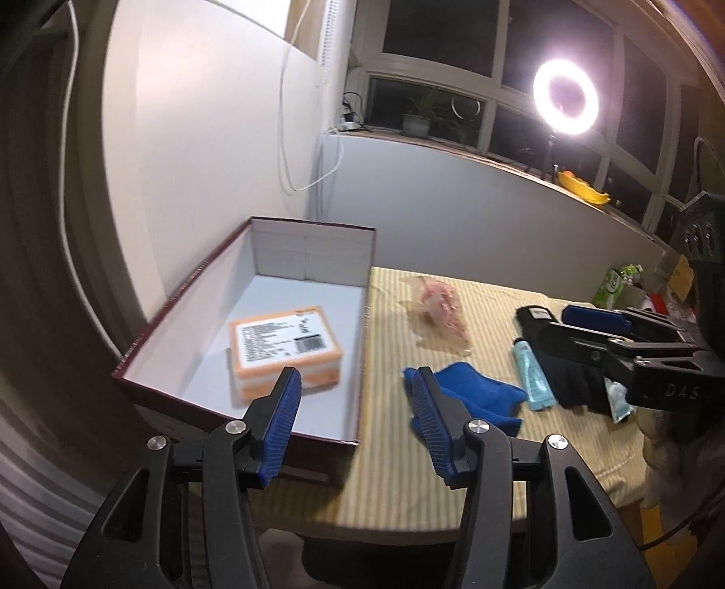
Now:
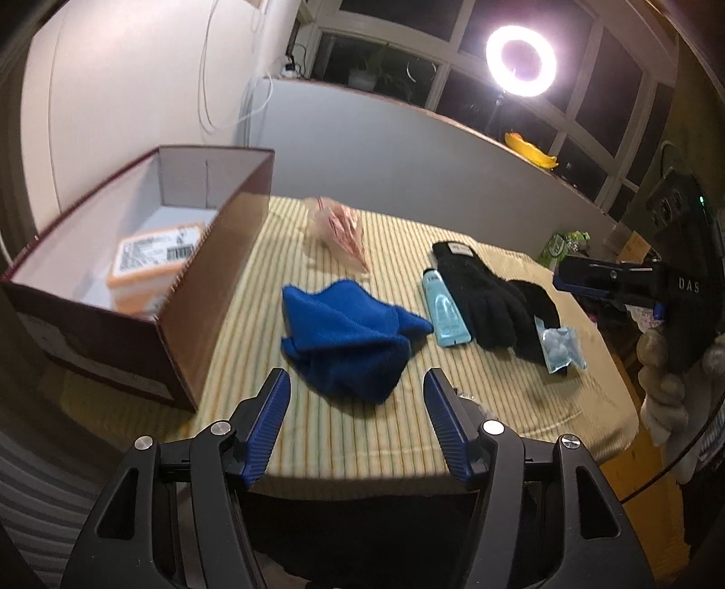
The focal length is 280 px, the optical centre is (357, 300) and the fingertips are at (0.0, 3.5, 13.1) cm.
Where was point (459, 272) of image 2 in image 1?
[541, 338]
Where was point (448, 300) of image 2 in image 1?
[537, 368]
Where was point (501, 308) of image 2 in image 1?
[578, 372]
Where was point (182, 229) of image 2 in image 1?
[301, 315]
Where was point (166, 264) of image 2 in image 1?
[300, 357]
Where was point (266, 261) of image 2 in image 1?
[379, 340]
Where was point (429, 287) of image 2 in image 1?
[520, 357]
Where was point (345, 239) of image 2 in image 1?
[452, 320]
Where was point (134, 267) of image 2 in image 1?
[264, 358]
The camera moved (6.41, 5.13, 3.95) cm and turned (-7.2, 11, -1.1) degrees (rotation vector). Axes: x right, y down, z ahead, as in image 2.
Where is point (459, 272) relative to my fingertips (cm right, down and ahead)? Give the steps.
Match in image 1: (541, 338)
Lens distortion: too large to triangulate
Depth: about 34.6 cm
Right of the camera: about 13.3 cm
Down from the camera: about -3.5 cm
Offset = (right, down, depth) - fingertips = (13.3, -3.5, 34.6) - (0.0, 3.5, 13.1) = (13.3, -7.0, 21.5) cm
Is that point where the fingertips would close? no
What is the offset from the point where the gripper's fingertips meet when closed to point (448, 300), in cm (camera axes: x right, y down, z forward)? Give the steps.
Match in image 1: (537, 368)
Lens distortion: too large to triangulate
Depth: about 30.7 cm
Right of the camera: about 10.4 cm
Down from the camera: about 0.0 cm
Offset = (right, down, depth) - fingertips = (10.4, 0.0, 30.7) - (0.0, 3.5, 13.1) = (10.4, -3.5, 17.6) cm
Is that point where the fingertips would close? no
